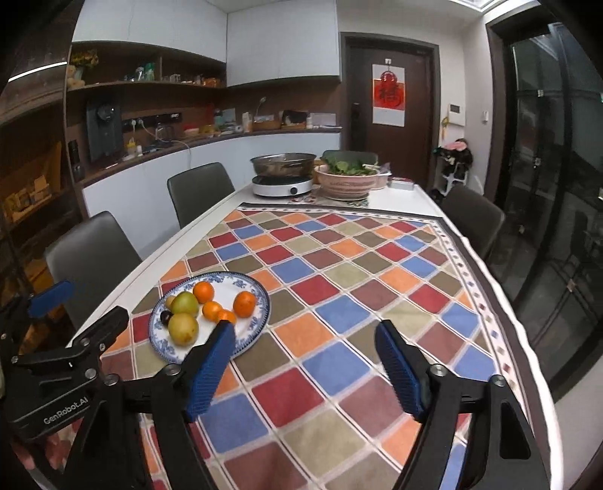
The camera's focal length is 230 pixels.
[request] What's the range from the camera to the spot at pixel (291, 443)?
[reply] 19.4 cm
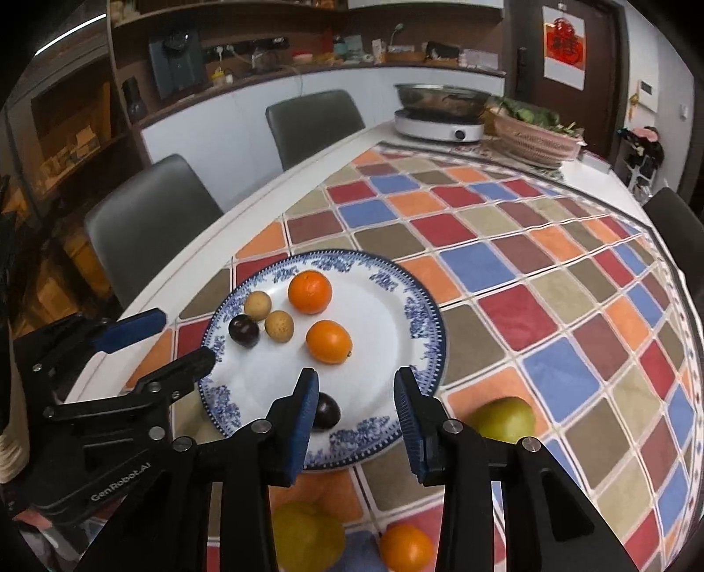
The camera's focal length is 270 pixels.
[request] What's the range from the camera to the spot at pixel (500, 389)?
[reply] 18.5 cm
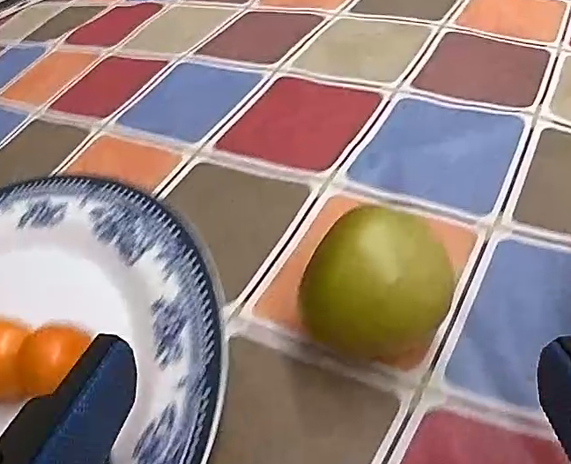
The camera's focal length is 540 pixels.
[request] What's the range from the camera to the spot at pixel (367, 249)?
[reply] 15.3 cm
